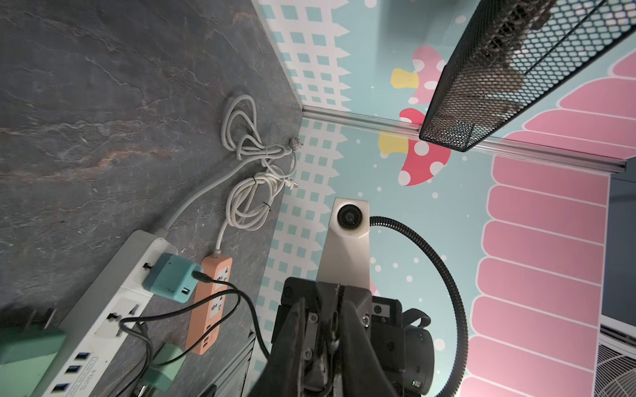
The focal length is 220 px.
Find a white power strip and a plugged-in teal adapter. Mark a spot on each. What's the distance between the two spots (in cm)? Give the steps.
White power strip: at (116, 296), depth ≈ 22.0 cm
Plugged-in teal adapter: at (169, 282), depth ≈ 24.4 cm
Offset across the image ≈ 3.7 cm
Depth offset = 24.4 − 22.0 = 2.4 cm
Total distance = √(offset across the image² + depth offset²) = √(3.7² + 2.4²) = 4.4 cm
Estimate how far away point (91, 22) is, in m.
0.183
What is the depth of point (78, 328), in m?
0.203
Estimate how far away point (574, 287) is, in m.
0.609
